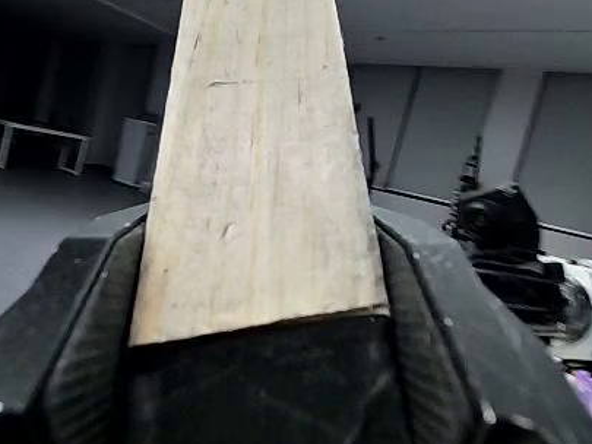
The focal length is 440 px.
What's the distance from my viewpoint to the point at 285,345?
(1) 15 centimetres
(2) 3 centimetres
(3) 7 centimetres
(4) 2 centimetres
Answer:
3
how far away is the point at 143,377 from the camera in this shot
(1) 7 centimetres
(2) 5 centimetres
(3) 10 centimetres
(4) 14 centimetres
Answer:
1
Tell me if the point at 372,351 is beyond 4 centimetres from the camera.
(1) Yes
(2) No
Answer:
1
